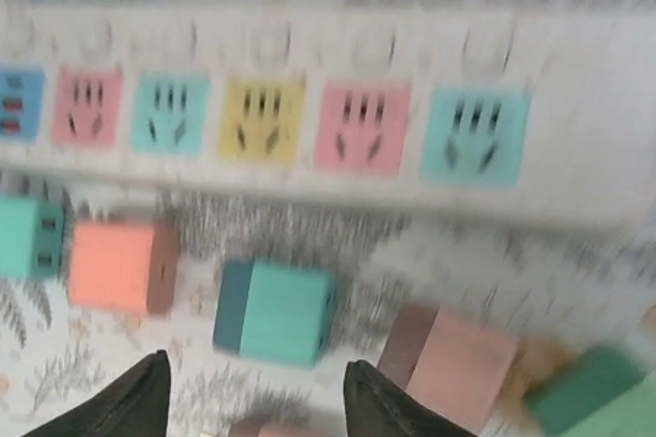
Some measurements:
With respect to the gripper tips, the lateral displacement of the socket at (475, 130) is 79 mm to the right.
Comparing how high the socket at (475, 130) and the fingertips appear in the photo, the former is higher.
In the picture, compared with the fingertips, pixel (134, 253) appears higher.
